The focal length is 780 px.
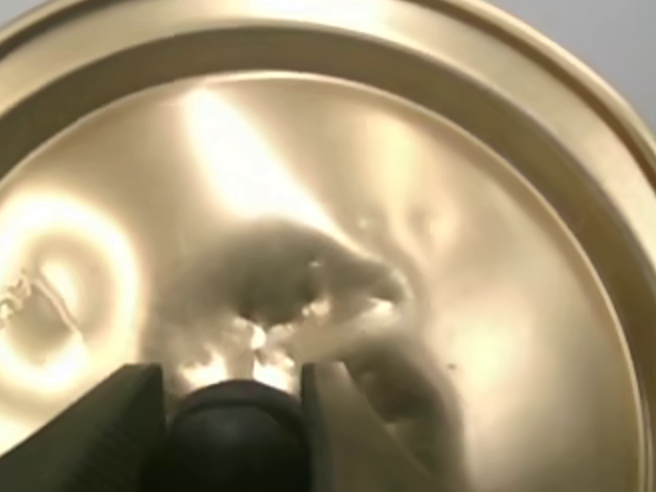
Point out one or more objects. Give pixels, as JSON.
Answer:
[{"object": "lid", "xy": [265, 225]}]

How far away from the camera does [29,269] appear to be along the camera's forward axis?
0.14 metres

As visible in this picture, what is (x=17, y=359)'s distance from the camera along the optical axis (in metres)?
0.14

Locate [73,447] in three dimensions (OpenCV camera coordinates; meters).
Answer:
(-0.032, 0.025, 0.098)

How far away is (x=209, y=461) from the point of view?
119 mm

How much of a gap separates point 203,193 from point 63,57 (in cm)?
3.5

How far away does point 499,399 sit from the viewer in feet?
0.46

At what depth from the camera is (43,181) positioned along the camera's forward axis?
0.14 m

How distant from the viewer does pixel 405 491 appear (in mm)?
83

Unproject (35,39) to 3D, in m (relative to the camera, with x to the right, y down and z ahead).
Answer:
(-0.053, -0.038, 0.138)

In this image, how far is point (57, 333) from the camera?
0.474 ft

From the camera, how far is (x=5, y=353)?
0.476 ft
